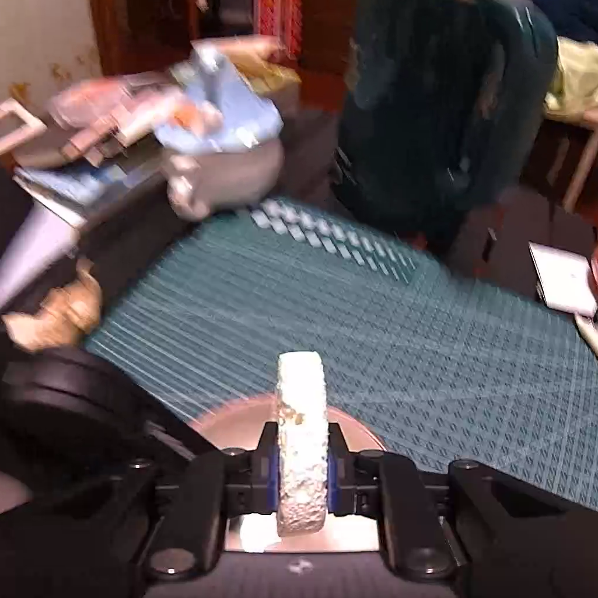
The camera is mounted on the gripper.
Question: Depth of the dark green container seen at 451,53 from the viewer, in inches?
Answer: I'd say 9.6 in.

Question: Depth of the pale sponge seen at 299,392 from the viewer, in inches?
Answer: I'd say 4.6 in.

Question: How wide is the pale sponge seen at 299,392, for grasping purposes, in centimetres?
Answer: 1.2 cm

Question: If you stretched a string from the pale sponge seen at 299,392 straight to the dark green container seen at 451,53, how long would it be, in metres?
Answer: Around 0.268 m, point to point.

